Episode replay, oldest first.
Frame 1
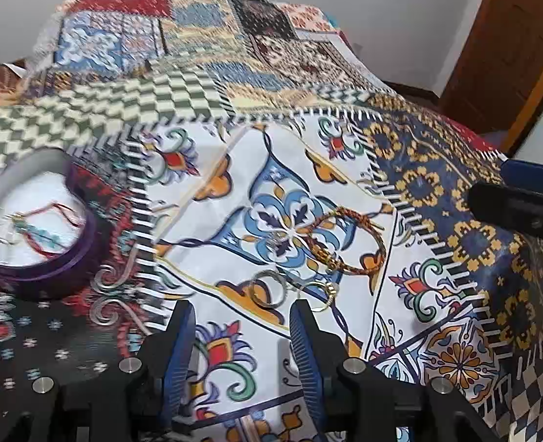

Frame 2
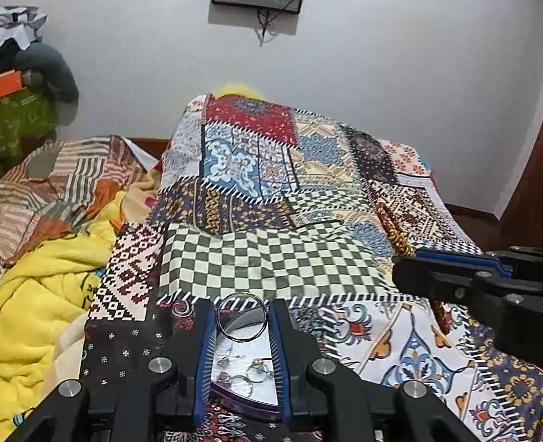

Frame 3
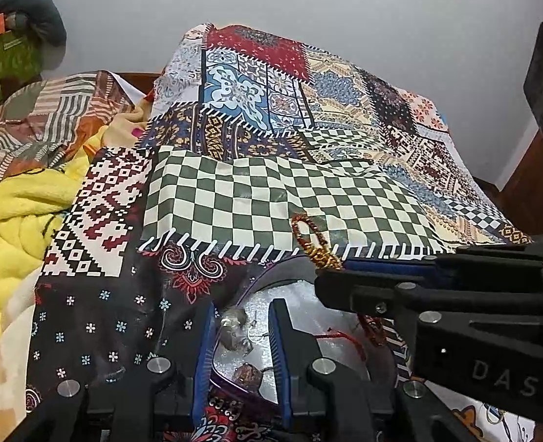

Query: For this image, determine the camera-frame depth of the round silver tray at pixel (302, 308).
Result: 16.9 centimeters
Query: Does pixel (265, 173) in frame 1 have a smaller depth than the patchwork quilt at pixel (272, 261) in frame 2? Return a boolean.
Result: true
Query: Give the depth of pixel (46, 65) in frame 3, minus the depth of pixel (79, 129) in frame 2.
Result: -29.2 centimeters
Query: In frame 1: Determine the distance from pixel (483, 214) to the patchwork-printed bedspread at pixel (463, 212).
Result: 10.2 centimeters
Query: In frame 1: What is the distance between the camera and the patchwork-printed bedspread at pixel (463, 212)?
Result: 20.4 centimeters
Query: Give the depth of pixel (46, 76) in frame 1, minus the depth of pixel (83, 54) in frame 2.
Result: -80.9 centimeters
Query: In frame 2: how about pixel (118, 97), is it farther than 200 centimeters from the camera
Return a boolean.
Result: false
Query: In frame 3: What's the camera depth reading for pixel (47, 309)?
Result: 14.5 centimeters
